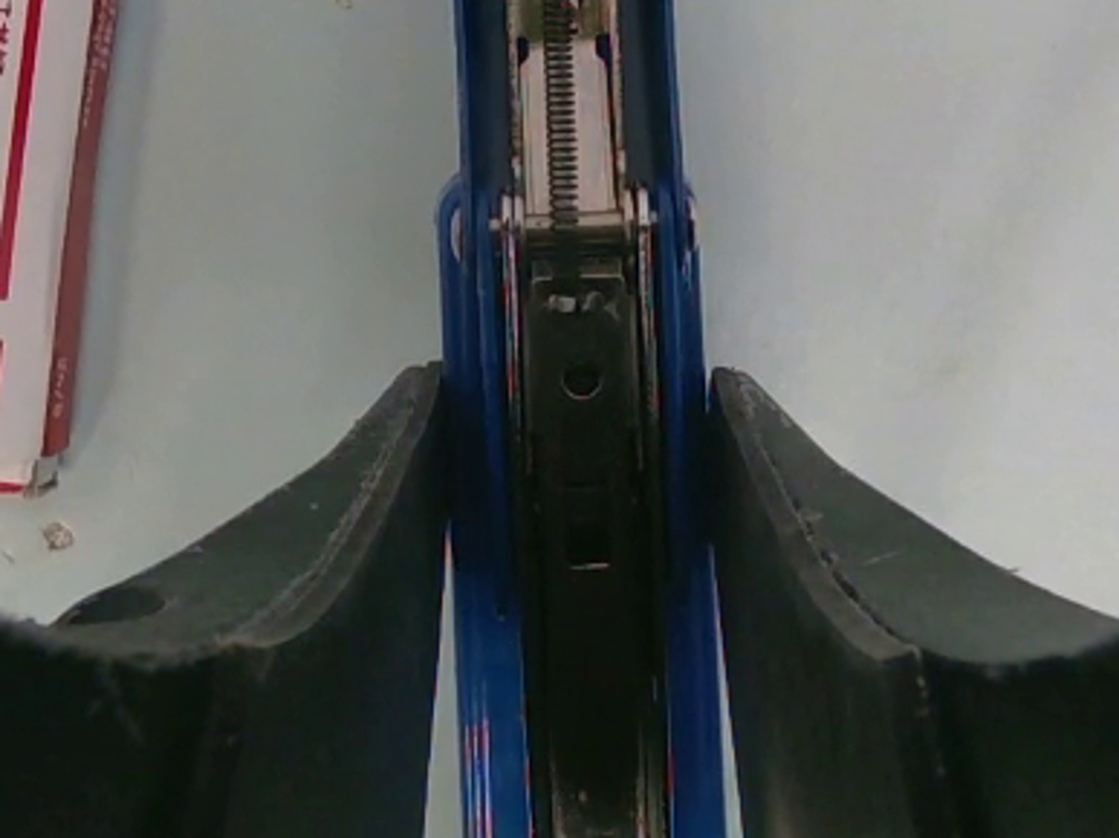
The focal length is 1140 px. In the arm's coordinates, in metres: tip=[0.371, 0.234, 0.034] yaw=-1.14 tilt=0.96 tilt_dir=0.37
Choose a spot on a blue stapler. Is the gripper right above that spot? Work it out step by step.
Blue stapler: pixel (565, 4)
Where the gripper would land: (582, 396)
Gap right in the picture ≈ -0.003 m
Gap up in the picture ≈ 0.046 m
Picture right, in the arm's axes = (cos(yaw), sin(yaw)) = (cos(-1.14), sin(-1.14)) = (0.418, -0.909)
Picture up, in the arm's axes = (-sin(yaw), cos(yaw)) = (0.909, 0.418)
Move = gap right × picture right + gap up × picture up = -0.003 × (0.418, -0.909) + 0.046 × (0.909, 0.418) = (0.041, 0.022) m
Target = tip + move = (0.371, 0.234) + (0.041, 0.022) = (0.412, 0.256) m
Distance to move = √(0.041² + 0.022²) = 0.047 m
Lined up (within 0.02 m)? 0.047 ≥ 0.02, so no
